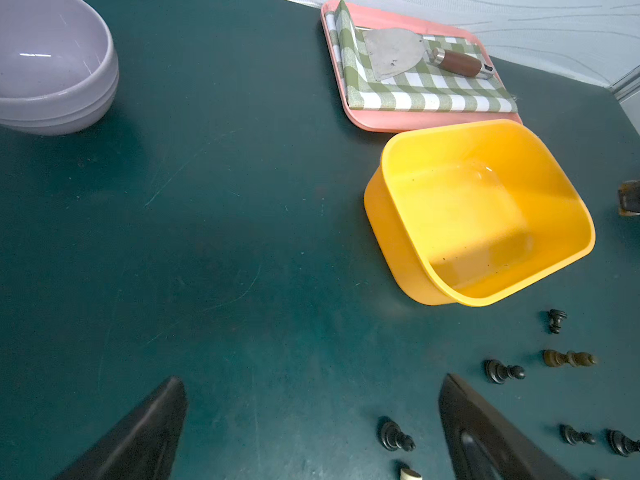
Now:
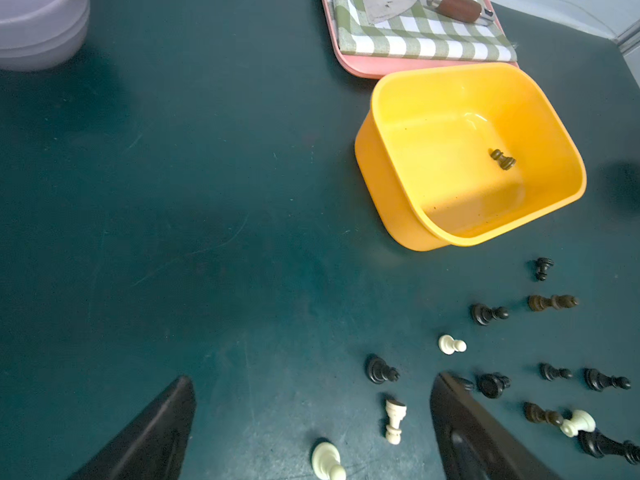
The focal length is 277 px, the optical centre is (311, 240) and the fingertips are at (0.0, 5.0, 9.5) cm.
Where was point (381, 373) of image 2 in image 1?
[395, 440]
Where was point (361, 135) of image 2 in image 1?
[370, 189]
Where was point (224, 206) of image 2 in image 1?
[237, 260]
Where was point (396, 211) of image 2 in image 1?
[405, 265]
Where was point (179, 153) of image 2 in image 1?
[194, 208]
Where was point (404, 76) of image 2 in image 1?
[414, 135]
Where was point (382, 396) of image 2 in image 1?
[396, 464]
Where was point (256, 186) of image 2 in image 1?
[267, 240]
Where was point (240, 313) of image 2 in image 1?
[250, 373]
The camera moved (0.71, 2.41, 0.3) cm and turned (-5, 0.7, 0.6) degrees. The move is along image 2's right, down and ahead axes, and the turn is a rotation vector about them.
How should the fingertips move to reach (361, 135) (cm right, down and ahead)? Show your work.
Match in image 1: (370, 189)
Lens distortion: small, but non-square pixels can throw off triangulation
Estimated depth ≈ 27.0 cm
Right of the camera ≈ 4.9 cm
Down from the camera ≈ -9.5 cm
From the fingertips = (right, down, depth) - fingertips = (4.9, -9.5, 27.0) - (0.0, 5.0, 9.5) = (4.9, -14.5, 17.5) cm
Would the fingertips close on that exact spot? no
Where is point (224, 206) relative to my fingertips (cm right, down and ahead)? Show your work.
Match in image 1: (237, 260)
Lens distortion: small, but non-square pixels can throw off triangulation
Estimated depth ≈ 24.0 cm
Right of the camera ≈ -7.5 cm
Down from the camera ≈ -2.8 cm
From the fingertips = (right, down, depth) - fingertips = (-7.5, -2.8, 24.0) - (0.0, 5.0, 9.5) = (-7.5, -7.8, 14.5) cm
Would the fingertips close on that exact spot? no
